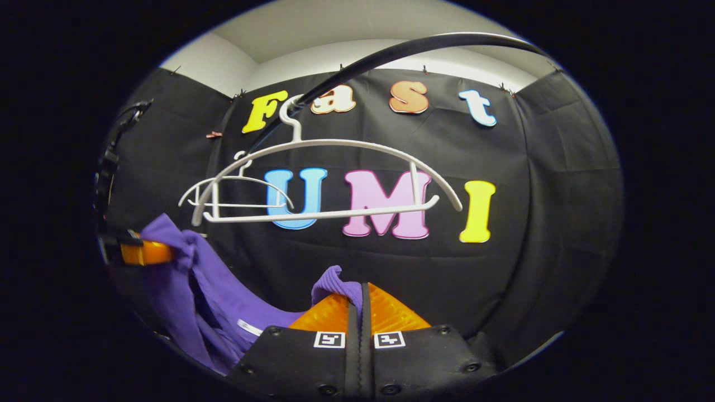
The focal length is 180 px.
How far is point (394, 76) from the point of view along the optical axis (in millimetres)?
702

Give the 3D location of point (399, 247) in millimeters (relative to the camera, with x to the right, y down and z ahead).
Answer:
(157, 182, 659)

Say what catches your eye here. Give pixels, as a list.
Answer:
- white hanger (329, 178)
- garment (206, 296)
- dark rail (390, 53)

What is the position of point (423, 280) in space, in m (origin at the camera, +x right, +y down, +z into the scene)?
(0.266, 0.344, 0.636)

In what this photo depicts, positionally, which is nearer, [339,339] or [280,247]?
[339,339]

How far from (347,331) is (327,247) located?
649 mm

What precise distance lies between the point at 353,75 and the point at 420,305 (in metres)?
0.850

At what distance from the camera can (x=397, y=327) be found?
0.073m

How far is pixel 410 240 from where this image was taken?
25.77 inches

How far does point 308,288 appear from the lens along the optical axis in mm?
709

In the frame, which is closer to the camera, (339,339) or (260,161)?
(339,339)

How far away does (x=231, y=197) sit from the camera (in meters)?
0.810

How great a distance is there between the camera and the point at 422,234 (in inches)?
25.40

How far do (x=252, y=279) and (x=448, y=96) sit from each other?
4.845ft

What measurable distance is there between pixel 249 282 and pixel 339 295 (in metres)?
0.960

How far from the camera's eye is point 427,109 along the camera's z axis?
2.222 ft

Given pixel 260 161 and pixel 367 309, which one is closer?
pixel 367 309

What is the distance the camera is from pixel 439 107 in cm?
66.8
